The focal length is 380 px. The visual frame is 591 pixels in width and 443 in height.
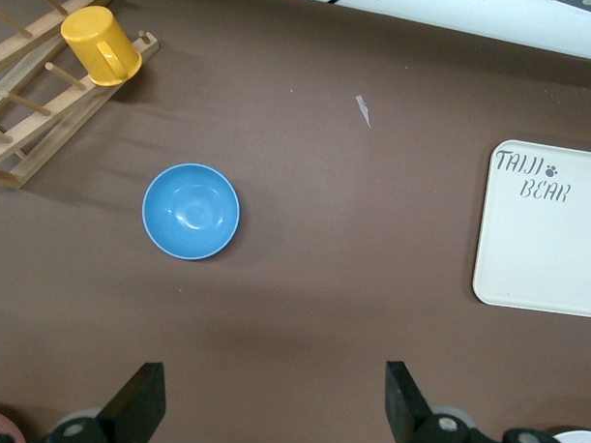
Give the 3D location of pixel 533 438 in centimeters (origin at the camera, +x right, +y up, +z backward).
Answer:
(6.0, -5.4, -9.1)

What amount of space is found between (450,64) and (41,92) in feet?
2.082

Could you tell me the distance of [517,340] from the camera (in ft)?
1.976

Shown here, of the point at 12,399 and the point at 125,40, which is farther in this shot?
the point at 12,399

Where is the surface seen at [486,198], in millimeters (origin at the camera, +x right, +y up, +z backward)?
(306, 37, -597)

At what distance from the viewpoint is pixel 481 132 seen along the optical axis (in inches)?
23.56

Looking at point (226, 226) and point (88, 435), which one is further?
point (226, 226)

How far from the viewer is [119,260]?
57.7 centimetres

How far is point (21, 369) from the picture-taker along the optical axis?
22.56 inches

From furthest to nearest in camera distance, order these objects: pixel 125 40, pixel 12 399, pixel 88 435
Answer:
pixel 12 399 → pixel 125 40 → pixel 88 435

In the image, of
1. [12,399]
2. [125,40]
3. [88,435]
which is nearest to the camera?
[88,435]

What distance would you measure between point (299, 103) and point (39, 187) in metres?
0.419

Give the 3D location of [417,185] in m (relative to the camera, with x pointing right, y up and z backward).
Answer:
(0.194, 0.058, -0.595)

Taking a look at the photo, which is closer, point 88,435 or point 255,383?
point 88,435

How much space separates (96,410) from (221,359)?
21.1cm

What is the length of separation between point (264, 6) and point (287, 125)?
0.188 m

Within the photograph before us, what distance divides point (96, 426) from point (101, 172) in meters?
0.545

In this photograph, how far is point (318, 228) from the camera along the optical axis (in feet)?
1.933

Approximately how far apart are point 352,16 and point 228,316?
509mm

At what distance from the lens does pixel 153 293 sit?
0.580 meters

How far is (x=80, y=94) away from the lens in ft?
1.706

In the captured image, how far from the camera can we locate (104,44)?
0.465 m

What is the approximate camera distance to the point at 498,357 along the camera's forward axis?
0.601 meters
